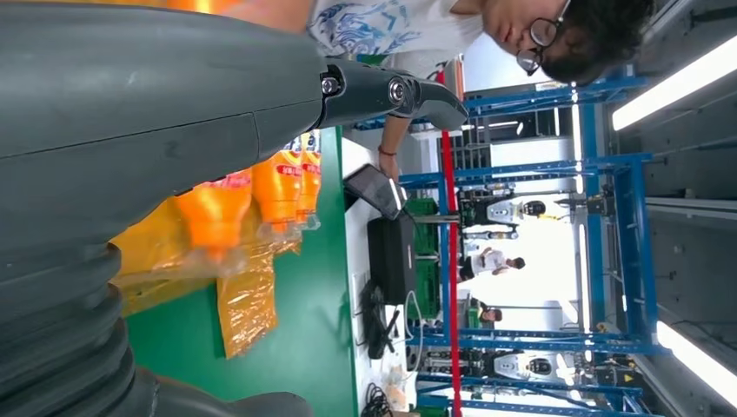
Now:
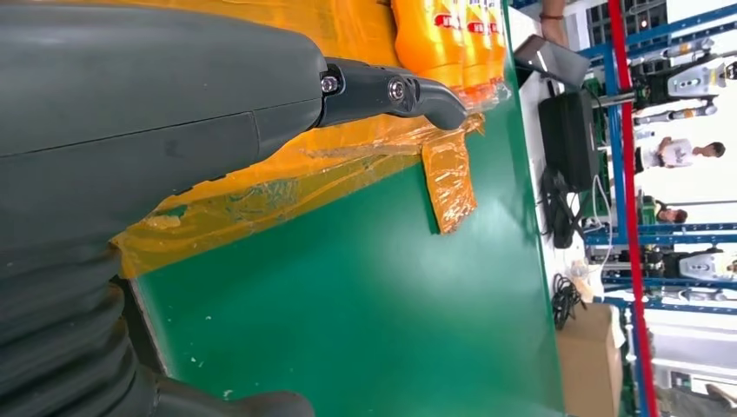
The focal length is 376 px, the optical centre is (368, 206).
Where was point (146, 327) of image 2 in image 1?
out of view
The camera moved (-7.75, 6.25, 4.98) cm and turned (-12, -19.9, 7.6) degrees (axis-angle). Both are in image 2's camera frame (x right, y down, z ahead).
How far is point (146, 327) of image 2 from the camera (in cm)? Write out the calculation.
Match in image 1: out of view, so can't triangulate
Depth by eye ~ 21.7 cm
